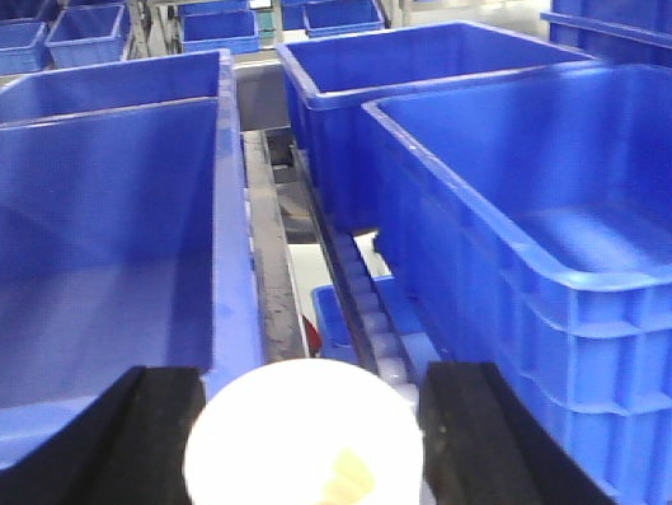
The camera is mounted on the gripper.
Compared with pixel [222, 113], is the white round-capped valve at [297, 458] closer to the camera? yes
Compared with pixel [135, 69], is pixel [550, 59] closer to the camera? yes
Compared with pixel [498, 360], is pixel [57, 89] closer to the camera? no
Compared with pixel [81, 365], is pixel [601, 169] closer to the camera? no
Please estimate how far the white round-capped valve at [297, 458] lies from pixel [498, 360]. Around 12.2 in, point to point.
